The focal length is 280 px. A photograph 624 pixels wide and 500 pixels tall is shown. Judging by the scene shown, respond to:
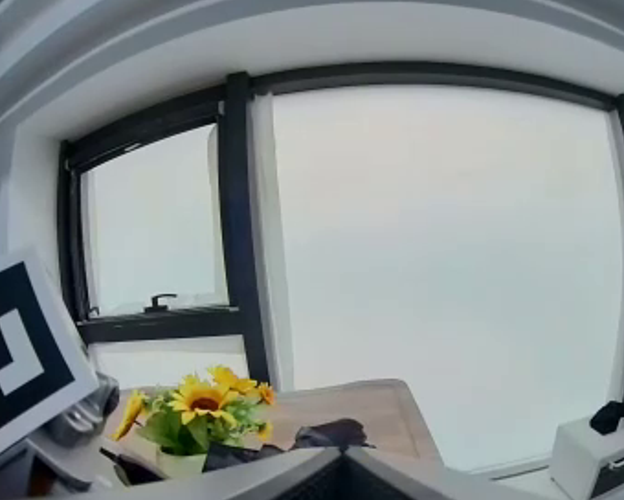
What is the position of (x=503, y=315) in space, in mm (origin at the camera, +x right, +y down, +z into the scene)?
(711, 217, 865)

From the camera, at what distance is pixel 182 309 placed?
1.017 metres

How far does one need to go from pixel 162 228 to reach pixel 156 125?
0.419 metres

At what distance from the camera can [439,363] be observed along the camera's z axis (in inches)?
35.02

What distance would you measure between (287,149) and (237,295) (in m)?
0.555

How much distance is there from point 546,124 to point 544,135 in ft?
0.184

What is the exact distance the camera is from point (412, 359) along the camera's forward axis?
0.908 meters

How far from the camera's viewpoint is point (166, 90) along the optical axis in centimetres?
101.8

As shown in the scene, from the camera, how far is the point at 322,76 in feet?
3.224

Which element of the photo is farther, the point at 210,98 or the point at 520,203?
the point at 210,98

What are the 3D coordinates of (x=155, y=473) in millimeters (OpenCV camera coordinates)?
(-103, 131, 127)

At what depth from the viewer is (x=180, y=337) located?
968mm

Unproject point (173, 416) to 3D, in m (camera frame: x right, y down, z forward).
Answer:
(-0.181, 0.199, 0.292)

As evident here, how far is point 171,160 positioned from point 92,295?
71.6 centimetres

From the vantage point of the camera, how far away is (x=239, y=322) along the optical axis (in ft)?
3.040

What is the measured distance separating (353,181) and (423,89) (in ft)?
1.522

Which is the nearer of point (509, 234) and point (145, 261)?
point (509, 234)

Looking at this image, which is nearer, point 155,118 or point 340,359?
point 340,359

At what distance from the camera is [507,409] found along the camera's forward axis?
823 mm

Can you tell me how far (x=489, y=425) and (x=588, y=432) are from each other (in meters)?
0.400

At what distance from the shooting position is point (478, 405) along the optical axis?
847mm
